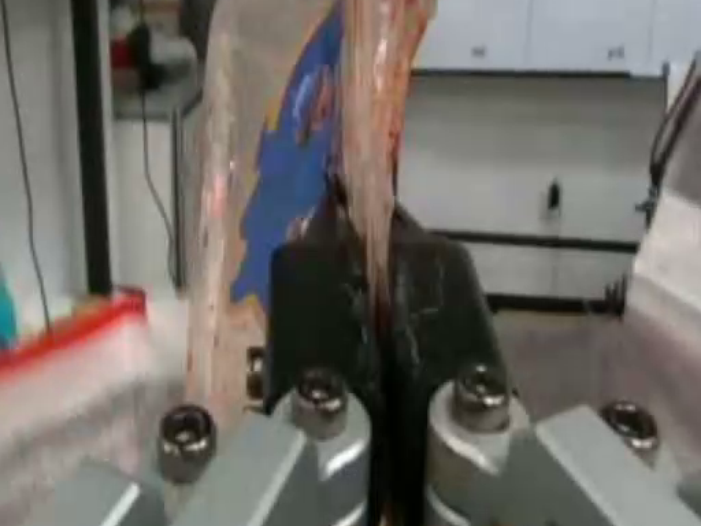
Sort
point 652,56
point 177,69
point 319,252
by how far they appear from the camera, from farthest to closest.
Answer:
point 652,56, point 177,69, point 319,252

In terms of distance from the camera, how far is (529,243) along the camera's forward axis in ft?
10.040

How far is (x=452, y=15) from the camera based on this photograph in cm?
266.0

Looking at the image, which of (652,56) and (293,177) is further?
(652,56)

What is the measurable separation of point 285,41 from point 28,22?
1183 mm

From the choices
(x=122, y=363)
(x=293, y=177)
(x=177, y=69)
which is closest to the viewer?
(x=293, y=177)

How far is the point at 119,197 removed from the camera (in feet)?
5.737

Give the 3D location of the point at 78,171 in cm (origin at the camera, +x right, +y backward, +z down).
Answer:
(-59.7, -141.0, -15.0)

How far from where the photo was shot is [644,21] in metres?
2.722

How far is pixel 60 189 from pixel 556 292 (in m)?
2.327

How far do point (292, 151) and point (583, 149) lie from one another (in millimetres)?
3059

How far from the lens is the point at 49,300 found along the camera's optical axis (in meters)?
1.290

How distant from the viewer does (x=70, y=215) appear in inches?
54.06

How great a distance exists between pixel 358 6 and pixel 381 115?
1.9 cm

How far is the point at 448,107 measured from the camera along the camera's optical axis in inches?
115.82

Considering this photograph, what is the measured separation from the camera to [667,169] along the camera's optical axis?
210.7 cm

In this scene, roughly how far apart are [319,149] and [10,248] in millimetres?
1145

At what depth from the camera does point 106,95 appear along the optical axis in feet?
4.603

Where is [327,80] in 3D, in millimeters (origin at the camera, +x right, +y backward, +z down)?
(-5, -145, -30)

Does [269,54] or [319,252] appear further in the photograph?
[269,54]

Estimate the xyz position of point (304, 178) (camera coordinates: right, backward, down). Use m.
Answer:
(-0.011, -0.149, -0.014)

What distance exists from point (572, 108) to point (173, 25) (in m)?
1.718
